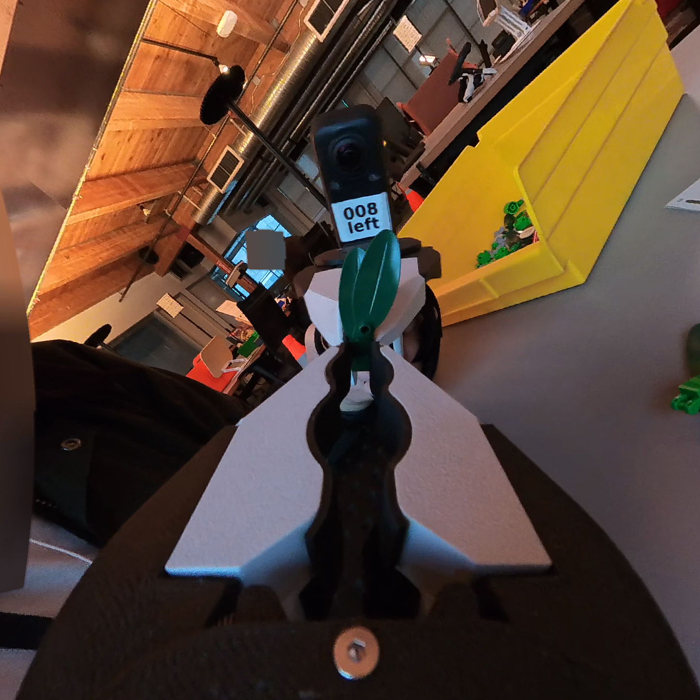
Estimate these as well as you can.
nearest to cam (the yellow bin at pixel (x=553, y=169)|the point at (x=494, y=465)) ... the point at (x=494, y=465)
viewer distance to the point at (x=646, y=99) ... 34.5 cm
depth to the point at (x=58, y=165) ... 349.7 cm
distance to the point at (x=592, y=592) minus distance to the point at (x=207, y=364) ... -291.4 cm
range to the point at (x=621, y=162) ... 31.9 cm
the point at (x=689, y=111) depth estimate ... 35.1 cm
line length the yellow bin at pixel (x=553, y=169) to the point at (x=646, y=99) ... 16.2 cm
